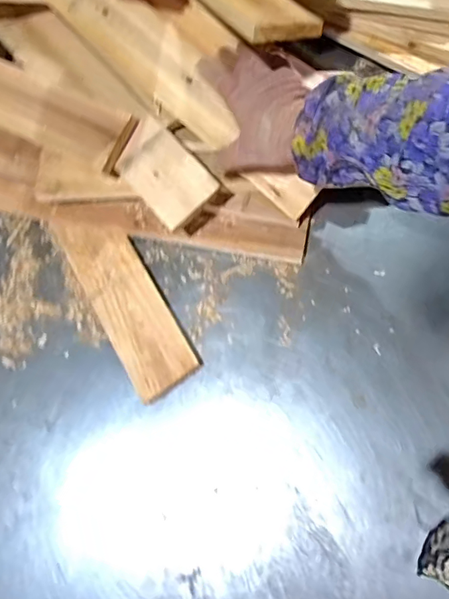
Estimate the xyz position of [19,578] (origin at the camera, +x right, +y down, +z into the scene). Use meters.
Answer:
(-0.219, 0.304, 0.568)

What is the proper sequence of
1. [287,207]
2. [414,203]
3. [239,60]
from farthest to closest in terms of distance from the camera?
1. [287,207]
2. [239,60]
3. [414,203]

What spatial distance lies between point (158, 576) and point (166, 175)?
453 millimetres

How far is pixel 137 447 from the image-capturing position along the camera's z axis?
1.911 feet

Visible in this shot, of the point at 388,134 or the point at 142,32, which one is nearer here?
the point at 388,134

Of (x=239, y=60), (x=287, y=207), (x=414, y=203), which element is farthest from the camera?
(x=287, y=207)

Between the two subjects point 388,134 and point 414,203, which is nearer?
point 388,134

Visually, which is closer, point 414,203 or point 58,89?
point 414,203

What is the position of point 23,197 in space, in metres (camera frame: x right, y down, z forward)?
(-0.251, -0.133, 0.634)

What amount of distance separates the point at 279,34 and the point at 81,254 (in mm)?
359

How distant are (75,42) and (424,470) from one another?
68.4 centimetres

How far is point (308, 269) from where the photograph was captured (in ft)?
2.00

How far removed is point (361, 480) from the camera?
53.8cm

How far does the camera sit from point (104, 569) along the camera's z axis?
0.56 meters

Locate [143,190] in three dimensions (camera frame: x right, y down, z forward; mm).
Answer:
(-93, -133, 576)

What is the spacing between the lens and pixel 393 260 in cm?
59.2

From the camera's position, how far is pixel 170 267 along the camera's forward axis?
2.092 ft

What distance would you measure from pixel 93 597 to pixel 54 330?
30.4 centimetres

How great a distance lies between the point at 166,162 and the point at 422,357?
15.43 inches

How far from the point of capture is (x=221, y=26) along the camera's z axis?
1.797 ft

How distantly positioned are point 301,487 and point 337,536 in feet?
0.21

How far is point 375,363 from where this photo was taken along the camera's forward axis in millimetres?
566

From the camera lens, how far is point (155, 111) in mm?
592
